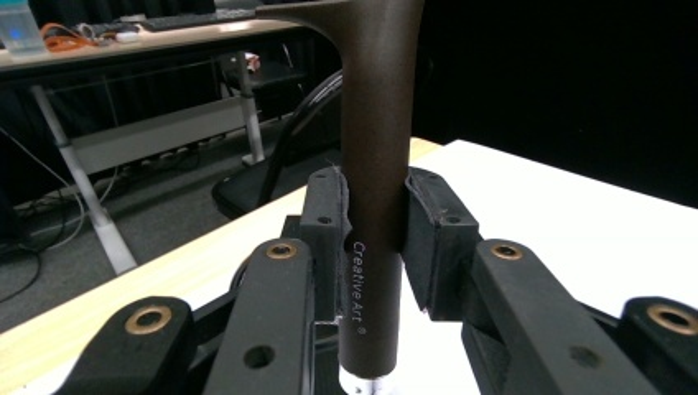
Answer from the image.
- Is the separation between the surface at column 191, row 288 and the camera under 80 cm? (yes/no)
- Yes.
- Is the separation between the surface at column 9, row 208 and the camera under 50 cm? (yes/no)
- No.
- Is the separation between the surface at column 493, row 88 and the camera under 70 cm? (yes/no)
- No.
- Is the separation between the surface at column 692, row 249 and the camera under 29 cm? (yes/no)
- No.
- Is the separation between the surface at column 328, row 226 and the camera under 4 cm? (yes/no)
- No.
